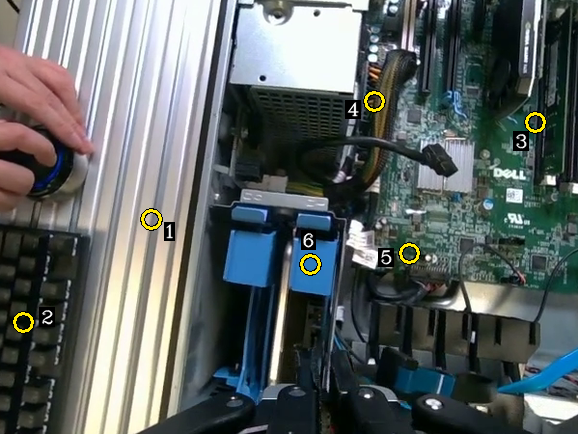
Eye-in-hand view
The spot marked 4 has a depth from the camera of 10.0 in.
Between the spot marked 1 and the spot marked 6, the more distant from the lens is the spot marked 1.
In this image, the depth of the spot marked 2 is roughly 12.8 in.
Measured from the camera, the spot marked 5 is 12.5 in away.
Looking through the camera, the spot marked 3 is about 12.7 in away.
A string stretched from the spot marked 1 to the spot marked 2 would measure 5.4 in.
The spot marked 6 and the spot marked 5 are 6.3 in apart.
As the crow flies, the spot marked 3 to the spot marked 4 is 6.6 in.
